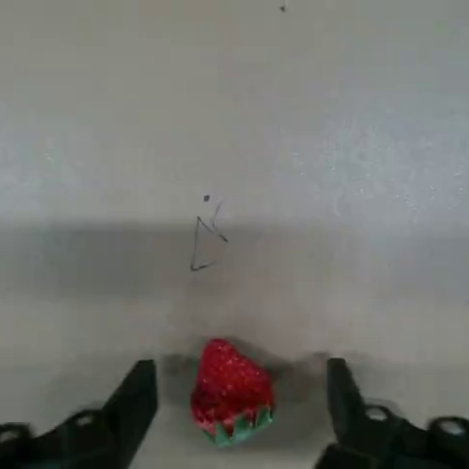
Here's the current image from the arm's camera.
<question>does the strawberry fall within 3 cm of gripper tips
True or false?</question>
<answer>true</answer>
